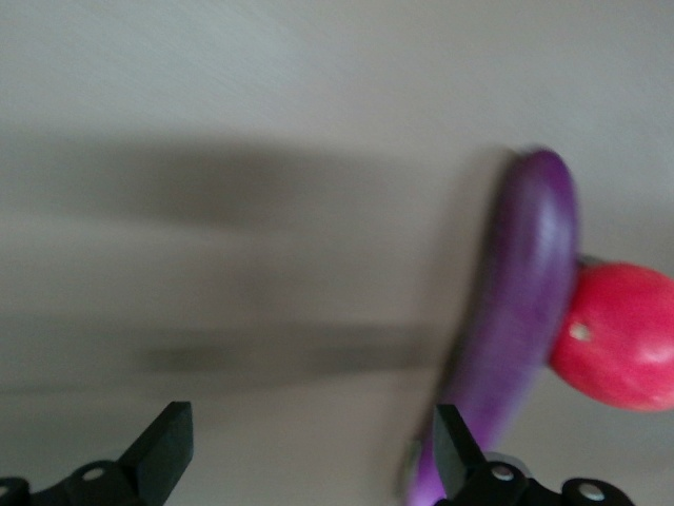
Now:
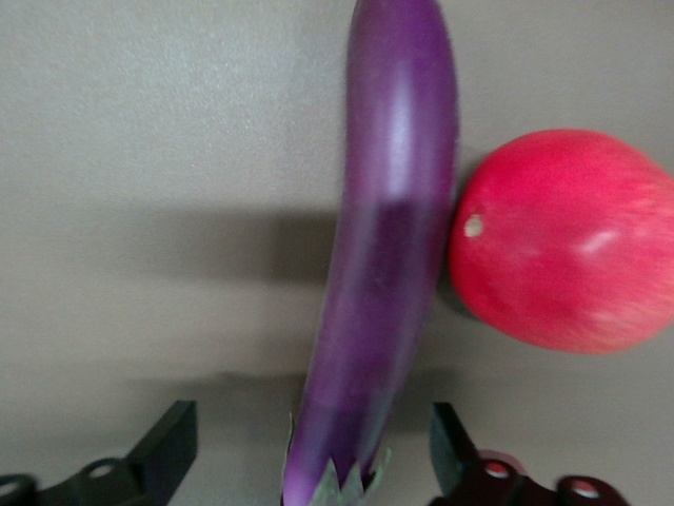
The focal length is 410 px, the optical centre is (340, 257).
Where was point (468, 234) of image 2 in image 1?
[576, 337]
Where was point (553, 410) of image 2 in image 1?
[577, 423]
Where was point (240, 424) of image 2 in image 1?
[375, 452]
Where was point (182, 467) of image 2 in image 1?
on the gripper
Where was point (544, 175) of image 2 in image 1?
[636, 311]
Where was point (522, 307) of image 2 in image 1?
[612, 389]
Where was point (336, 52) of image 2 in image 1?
[482, 193]
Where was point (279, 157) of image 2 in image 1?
[433, 268]
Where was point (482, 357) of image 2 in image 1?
[541, 393]
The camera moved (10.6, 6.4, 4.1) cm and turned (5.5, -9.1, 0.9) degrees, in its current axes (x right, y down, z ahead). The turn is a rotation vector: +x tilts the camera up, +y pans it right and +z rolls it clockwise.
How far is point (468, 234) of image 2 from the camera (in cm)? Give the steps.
In image 1: (576, 337)
Lens distortion: small
Without the rotation = (576, 337) rotated by (-5.5, 9.1, -0.9) degrees = (682, 386)
Parallax in x = 682 − 468 = 214 px
Pixels from centre = 682 − 340 = 342 px
Depth = (focal length × move right − pixels from centre × move ahead) / parallax = (410 × 10.6 − 342 × 4.1) / 214 = (4346 − 1402.2) / 214 = 2943.8 / 214 = 13.8 cm
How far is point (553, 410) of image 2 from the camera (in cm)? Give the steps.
In image 1: (577, 423)
Lens distortion: small
Without the rotation = (577, 423) rotated by (-5.5, 9.1, -0.9) degrees = (692, 490)
Parallax in x = 692 − 553 = 139 px
Pixels from centre = 692 − 340 = 352 px
Depth = (focal length × move right − pixels from centre × move ahead) / parallax = (410 × 10.6 − 352 × 4.1) / 139 = (4346 − 1443.2) / 139 = 2902.8 / 139 = 20.9 cm
